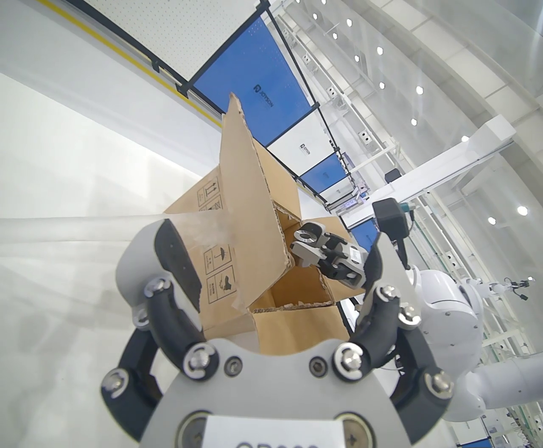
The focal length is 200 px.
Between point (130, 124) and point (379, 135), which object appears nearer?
point (130, 124)

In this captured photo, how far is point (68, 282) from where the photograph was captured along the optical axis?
228 mm

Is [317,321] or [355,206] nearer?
[317,321]

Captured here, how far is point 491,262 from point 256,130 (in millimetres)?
7723

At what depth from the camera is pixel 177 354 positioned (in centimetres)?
6.7

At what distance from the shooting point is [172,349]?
6.8cm

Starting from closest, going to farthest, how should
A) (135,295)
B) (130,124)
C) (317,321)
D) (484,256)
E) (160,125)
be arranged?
(135,295) → (317,321) → (130,124) → (160,125) → (484,256)

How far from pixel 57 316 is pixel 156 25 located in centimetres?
233.3

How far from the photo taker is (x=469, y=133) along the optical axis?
530.1cm

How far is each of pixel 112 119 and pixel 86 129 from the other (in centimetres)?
115.4

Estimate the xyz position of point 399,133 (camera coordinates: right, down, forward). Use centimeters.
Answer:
(401.6, -299.4, 650.1)

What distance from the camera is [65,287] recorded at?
0.223 meters

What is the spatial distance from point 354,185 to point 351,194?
45.2cm

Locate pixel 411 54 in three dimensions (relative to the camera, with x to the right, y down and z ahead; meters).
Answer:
(4.094, -5.160, 5.726)

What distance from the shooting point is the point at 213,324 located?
0.241m

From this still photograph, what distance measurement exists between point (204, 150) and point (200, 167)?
0.944ft

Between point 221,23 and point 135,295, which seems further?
point 221,23

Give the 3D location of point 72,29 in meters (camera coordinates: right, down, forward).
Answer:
(-1.376, -1.312, 1.170)

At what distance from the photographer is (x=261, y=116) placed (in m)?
2.697

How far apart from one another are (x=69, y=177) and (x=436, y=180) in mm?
7278

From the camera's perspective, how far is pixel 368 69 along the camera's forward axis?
6.472 meters

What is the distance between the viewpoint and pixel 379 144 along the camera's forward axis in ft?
21.459

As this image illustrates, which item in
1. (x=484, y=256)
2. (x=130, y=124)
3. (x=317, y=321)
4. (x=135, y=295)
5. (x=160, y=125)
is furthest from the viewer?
(x=484, y=256)
